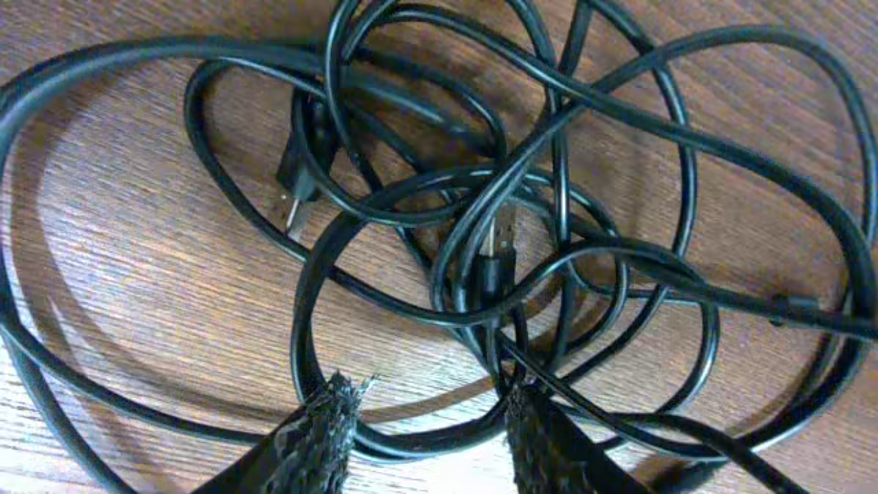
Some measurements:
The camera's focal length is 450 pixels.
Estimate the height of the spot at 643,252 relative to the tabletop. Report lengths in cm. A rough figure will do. Around 2 cm
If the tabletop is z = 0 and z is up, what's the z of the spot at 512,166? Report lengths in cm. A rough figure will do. Around 2 cm
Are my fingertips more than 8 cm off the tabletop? No
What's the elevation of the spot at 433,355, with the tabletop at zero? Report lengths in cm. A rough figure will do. Around 0 cm
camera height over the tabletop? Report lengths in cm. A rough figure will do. Around 12 cm
